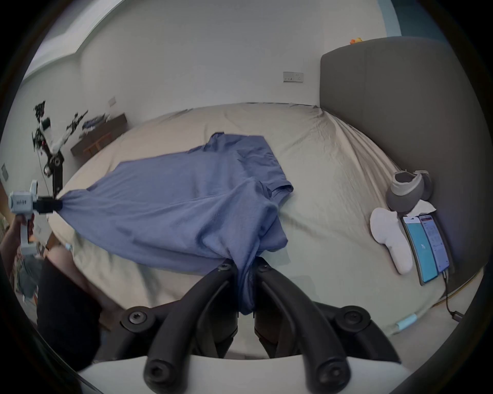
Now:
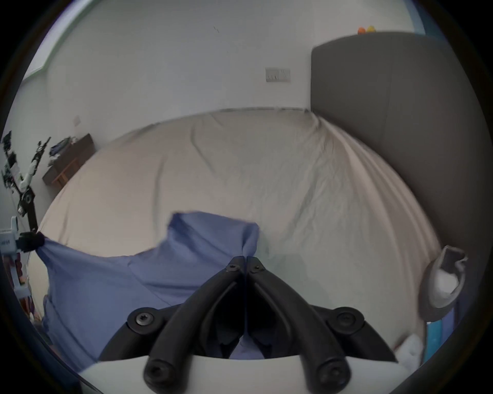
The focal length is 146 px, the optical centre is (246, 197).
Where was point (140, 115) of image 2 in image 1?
[176, 100]
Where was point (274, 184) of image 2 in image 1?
[281, 136]
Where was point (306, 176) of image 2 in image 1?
[301, 135]
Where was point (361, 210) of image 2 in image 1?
[335, 151]
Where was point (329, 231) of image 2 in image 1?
[310, 154]
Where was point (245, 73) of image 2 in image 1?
[266, 74]
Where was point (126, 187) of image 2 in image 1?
[176, 139]
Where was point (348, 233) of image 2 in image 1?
[323, 156]
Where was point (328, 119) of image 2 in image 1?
[331, 113]
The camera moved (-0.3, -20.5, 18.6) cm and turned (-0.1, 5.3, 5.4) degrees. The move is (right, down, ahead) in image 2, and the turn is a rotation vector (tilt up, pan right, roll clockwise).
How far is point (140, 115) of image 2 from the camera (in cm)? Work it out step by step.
In image 1: (176, 100)
Lens distortion: too large to triangulate
Estimated depth ≈ 90.0 cm
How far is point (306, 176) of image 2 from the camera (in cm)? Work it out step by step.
In image 1: (301, 135)
Lens distortion: too large to triangulate
Estimated depth ≈ 33.6 cm
